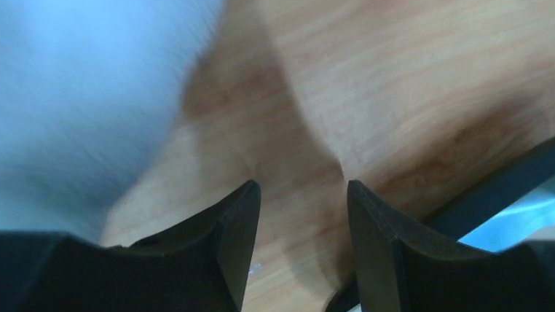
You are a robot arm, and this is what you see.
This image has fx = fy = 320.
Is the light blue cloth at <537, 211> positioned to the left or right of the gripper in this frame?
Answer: right
